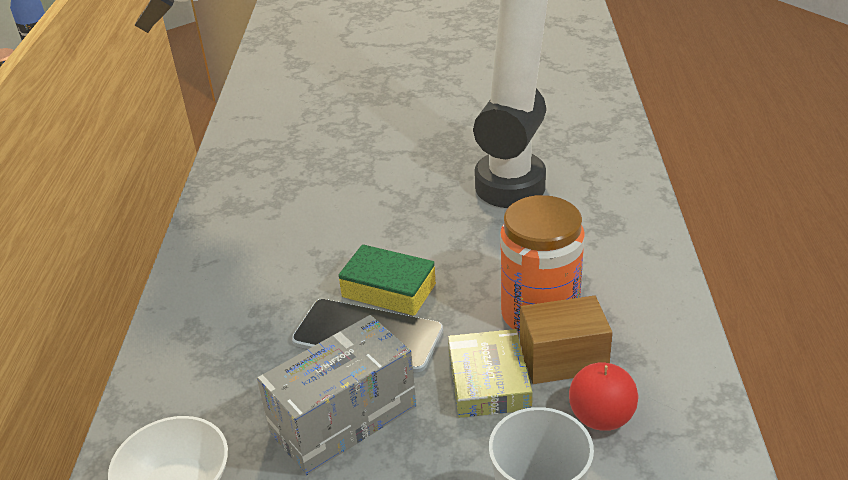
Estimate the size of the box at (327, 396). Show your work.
True size ≈ 15.3 cm
Endpoints: (270, 433), (407, 347)
Apparent size = √((407 - 270)² + (433 - 347)²) = 162 px
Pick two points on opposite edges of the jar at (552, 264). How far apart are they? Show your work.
True size ≈ 8.0 cm
Endpoints: (501, 264), (582, 264)
Apparent size = 582 - 501 = 81 px
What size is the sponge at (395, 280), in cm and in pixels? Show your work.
True size ≈ 10.0 cm
Endpoints: (343, 268), (430, 289)
Apparent size = √((430 - 343)² + (289 - 268)²) = 89 px
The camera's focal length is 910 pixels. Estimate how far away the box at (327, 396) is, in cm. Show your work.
Depth = focal length × true size / apparent size = 910 × 15.3 / 162 = 85.9 cm
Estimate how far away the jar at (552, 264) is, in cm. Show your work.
Depth = focal length × true size / apparent size = 910 × 8.0 / 81 = 89.9 cm
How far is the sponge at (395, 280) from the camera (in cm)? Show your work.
Depth = focal length × true size / apparent size = 910 × 10.0 / 89 = 102.2 cm
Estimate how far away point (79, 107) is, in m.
1.40
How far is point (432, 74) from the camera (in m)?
1.43
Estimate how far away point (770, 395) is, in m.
2.06
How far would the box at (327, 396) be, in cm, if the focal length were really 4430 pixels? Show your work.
Depth = focal length × true size / apparent size = 4430 × 15.3 / 162 = 418.4 cm
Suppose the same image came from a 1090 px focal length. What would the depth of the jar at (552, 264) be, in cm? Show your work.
Depth = focal length × true size / apparent size = 1090 × 8.0 / 81 = 107.7 cm
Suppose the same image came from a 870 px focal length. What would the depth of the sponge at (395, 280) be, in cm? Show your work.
Depth = focal length × true size / apparent size = 870 × 10.0 / 89 = 97.8 cm
